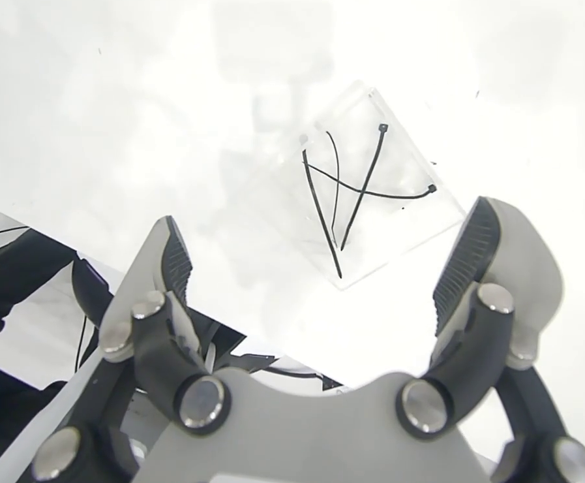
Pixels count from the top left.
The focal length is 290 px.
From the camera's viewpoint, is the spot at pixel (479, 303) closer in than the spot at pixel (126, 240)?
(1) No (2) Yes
2
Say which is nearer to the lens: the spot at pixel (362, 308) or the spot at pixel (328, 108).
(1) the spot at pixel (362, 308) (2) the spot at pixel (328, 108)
2
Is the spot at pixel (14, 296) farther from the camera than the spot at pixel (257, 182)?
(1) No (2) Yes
2
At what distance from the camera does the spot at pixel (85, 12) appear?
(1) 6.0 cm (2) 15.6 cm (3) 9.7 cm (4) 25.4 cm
2
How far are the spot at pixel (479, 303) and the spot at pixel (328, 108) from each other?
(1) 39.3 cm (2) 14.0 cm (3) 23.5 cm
2
